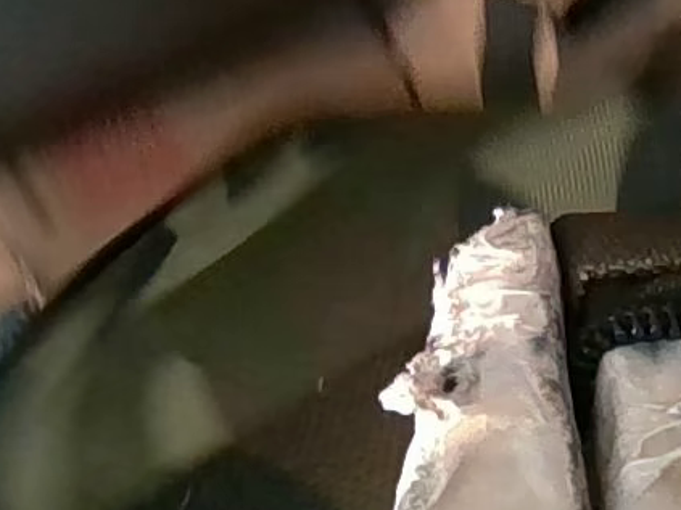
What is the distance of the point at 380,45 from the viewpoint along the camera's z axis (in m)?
0.60

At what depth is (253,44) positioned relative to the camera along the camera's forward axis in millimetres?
533

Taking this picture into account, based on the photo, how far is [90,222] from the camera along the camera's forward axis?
0.52m

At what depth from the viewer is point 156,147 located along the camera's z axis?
1.771ft

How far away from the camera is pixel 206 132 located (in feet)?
1.81

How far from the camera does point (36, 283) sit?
0.51 meters
